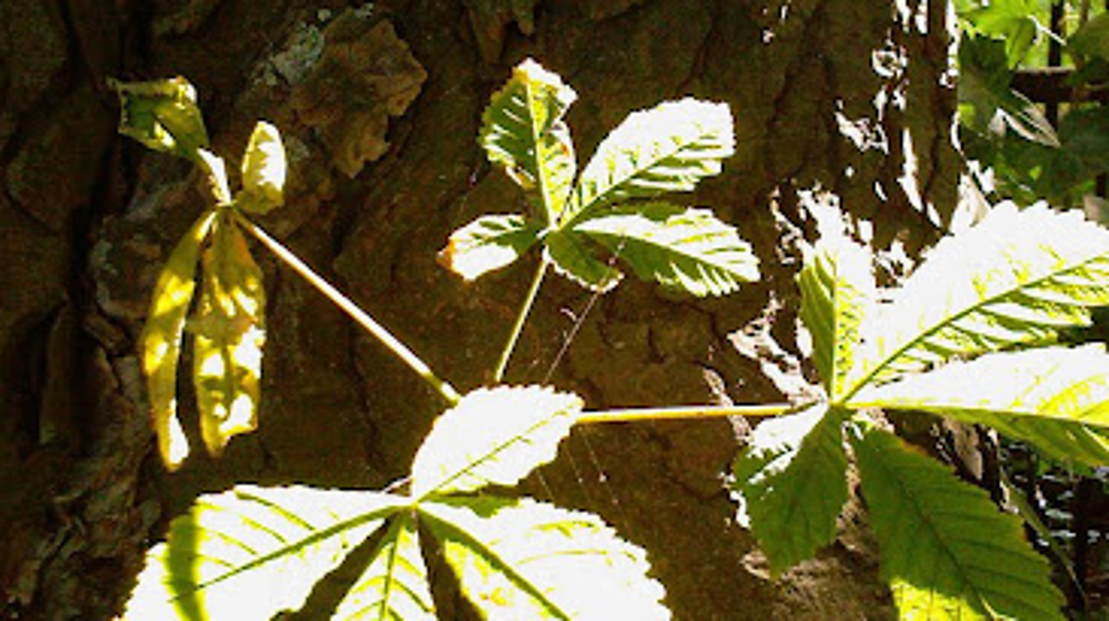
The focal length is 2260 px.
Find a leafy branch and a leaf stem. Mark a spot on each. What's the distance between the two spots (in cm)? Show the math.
Leafy branch: at (519, 428), depth ~ 60.5 cm
Leaf stem: at (353, 313), depth ~ 63.9 cm
Difference in the image plane ~ 5.8 cm
Depth difference = 63.9 - 60.5 = 3.4 cm
Total distance = sqrt(difference in the image plane**2 + depth difference**2) = sqrt(5.8**2 + 3.4**2) = 6.7 cm
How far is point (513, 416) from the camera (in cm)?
60.8
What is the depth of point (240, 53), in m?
0.757
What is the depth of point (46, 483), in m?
0.735
